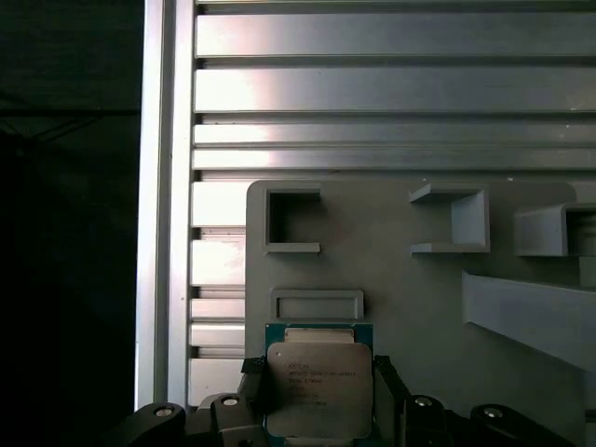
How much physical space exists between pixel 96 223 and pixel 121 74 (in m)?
0.47

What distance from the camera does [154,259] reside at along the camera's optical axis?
251 mm

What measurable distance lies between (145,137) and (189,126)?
31 millimetres

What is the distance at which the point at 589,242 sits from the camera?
8.34 inches

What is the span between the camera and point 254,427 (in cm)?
9.6

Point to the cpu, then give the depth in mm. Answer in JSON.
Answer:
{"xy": [320, 382], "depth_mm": 148}

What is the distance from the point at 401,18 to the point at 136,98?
107.6 cm

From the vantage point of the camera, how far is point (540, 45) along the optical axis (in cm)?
25.4

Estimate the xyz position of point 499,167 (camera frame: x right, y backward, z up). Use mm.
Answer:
(139, -250, 41)

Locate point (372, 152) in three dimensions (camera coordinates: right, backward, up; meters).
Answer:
(0.052, -0.253, 0.051)

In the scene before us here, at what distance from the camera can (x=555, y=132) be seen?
251mm

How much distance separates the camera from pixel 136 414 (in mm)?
104

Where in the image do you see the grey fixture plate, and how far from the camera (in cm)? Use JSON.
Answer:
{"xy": [419, 307], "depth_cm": 23.9}

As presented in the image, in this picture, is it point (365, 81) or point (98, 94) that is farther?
point (98, 94)

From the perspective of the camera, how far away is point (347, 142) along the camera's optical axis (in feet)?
0.83

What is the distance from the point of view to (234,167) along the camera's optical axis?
255 millimetres

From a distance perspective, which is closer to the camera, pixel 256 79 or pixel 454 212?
pixel 454 212

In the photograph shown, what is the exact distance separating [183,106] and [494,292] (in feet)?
0.76
